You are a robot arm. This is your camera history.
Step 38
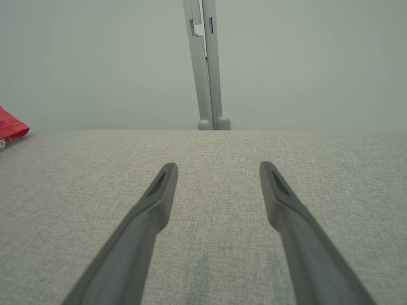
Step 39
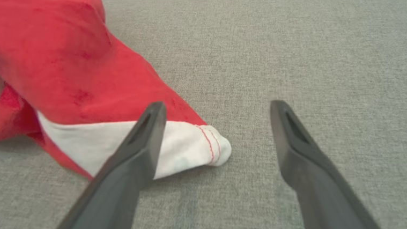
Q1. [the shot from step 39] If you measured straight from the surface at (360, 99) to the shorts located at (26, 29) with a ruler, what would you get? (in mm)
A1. 185 mm

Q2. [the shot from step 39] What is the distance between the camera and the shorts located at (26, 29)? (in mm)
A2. 108 mm

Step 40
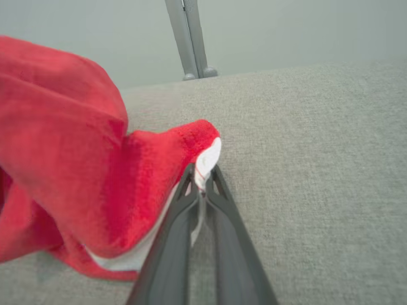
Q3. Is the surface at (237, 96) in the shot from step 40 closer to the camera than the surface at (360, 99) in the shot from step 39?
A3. nope

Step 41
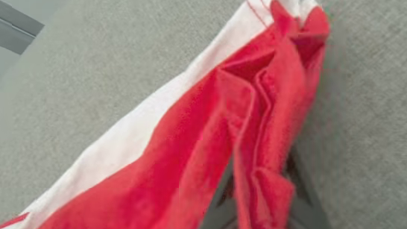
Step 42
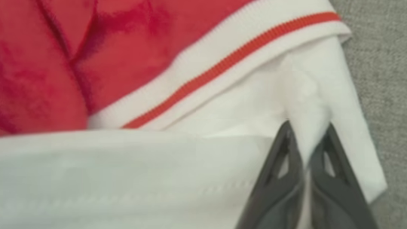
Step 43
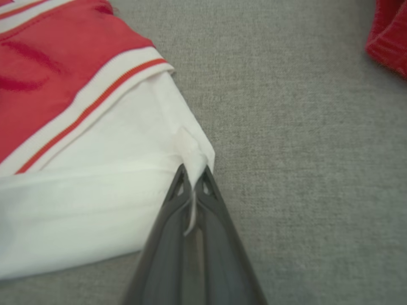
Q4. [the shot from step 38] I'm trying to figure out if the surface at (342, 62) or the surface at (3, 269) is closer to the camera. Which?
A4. the surface at (3, 269)

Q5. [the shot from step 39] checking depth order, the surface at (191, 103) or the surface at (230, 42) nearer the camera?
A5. the surface at (191, 103)

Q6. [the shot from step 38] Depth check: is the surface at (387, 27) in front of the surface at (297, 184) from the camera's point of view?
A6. nope

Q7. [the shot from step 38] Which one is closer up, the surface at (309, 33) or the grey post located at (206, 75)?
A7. the surface at (309, 33)

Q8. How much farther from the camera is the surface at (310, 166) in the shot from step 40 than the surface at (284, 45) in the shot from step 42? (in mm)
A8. 37 mm

